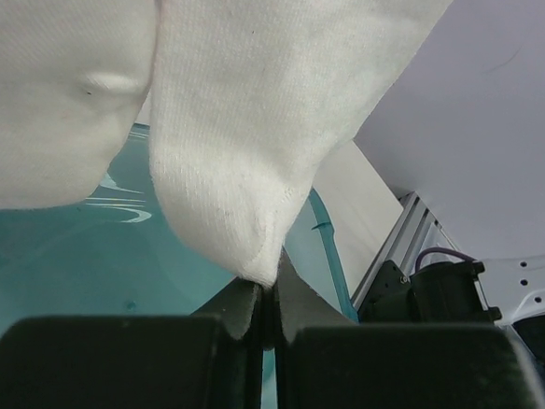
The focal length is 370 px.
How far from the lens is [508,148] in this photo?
581mm

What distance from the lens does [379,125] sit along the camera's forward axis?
2.196 feet

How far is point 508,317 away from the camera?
1.127 ft

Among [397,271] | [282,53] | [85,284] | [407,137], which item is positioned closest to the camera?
[282,53]

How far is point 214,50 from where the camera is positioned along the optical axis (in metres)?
0.09

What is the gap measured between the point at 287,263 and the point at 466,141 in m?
0.59

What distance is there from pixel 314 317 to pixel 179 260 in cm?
29.1

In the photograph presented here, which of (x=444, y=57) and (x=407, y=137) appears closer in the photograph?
(x=444, y=57)

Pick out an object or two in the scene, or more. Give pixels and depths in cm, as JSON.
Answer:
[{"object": "white sock", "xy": [257, 122], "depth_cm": 10.2}]

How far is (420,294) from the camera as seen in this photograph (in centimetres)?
39.8

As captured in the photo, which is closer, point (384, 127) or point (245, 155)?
point (245, 155)

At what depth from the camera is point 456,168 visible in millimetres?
638

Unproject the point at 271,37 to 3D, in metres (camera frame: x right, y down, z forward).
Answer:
(0.000, -0.042, 0.091)

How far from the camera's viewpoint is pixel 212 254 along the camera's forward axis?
10.5 centimetres

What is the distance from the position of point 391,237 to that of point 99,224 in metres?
0.44

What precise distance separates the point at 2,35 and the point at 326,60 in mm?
74

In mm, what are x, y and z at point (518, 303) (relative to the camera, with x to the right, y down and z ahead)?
(233, 94, 343)

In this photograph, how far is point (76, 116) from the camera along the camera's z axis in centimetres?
9.8
